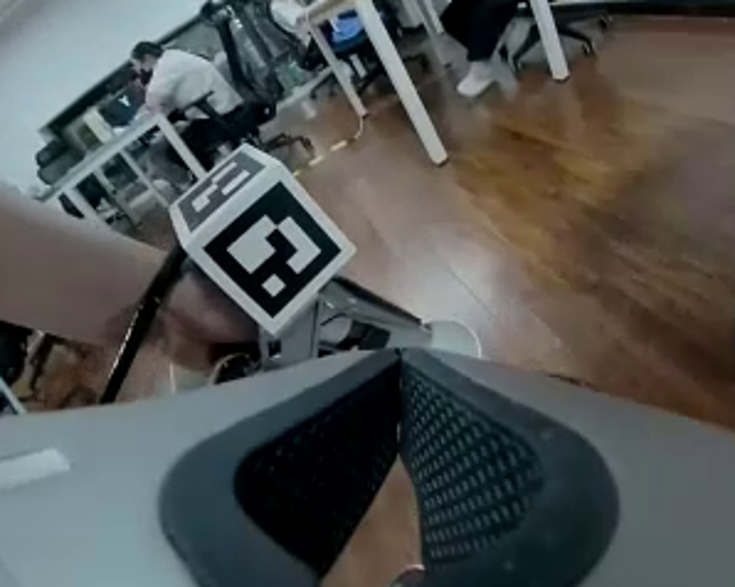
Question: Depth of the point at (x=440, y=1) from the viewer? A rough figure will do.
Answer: ~230 cm

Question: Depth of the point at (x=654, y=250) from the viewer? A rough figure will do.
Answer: ~64 cm

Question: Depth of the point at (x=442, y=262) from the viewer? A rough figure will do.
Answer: ~94 cm

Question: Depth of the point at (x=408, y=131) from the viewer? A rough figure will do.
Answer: ~152 cm

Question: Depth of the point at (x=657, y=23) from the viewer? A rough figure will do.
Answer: ~107 cm

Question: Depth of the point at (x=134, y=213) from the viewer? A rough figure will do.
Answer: ~299 cm

